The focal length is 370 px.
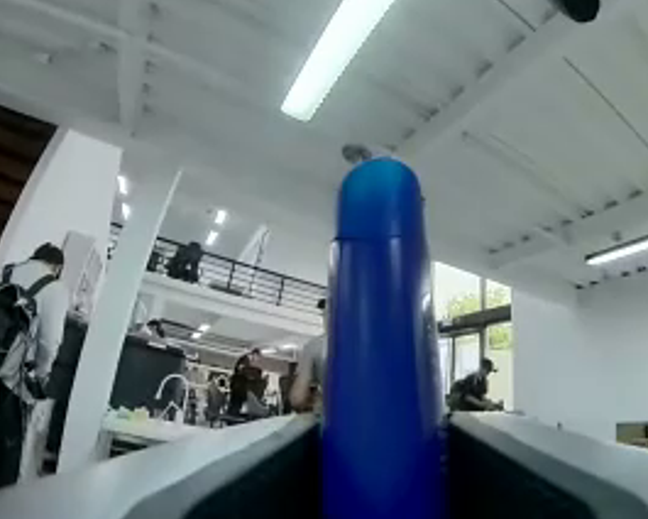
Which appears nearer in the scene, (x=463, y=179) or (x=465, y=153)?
(x=465, y=153)

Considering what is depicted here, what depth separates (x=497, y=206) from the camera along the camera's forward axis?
3.043m

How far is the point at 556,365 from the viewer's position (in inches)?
180.40

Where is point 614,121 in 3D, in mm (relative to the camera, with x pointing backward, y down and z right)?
(-1815, -881, 1834)

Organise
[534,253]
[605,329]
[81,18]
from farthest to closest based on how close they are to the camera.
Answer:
[605,329], [534,253], [81,18]

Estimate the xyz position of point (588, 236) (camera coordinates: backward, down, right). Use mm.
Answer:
(-2888, -195, 2436)

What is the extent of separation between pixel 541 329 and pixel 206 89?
5329 mm

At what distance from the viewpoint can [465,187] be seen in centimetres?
285.7

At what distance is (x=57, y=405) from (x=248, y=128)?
7.600ft

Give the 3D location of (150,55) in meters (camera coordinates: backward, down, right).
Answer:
(-2.119, -1.286, -1.151)

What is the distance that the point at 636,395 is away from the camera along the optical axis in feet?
11.497

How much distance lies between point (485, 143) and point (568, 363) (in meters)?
3.895

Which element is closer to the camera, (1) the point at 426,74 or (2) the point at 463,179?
(1) the point at 426,74

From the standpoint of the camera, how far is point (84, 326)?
241.8 centimetres

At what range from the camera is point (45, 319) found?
1537 mm

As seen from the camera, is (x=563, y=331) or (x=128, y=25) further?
(x=563, y=331)

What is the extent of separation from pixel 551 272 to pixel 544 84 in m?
3.279

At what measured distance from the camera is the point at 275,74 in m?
2.141

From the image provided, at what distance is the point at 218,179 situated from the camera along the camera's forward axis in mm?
2889

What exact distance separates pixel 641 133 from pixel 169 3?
3036 millimetres

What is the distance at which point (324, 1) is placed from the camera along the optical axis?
1.609m

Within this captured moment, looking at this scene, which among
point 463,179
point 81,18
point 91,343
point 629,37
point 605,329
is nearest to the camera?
point 629,37

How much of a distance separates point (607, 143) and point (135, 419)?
3572mm
